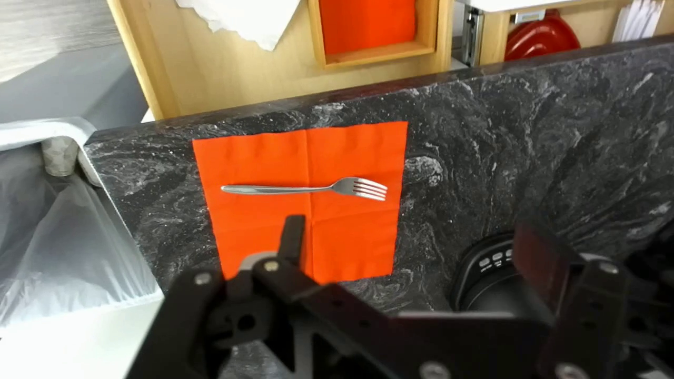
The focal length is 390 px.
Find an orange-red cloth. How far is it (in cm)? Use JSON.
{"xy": [300, 158], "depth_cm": 45.1}
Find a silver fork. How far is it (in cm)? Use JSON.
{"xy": [354, 186], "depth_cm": 48.6}
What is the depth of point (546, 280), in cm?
13.5
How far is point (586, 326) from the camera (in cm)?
8.4
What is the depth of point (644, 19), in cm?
53.6
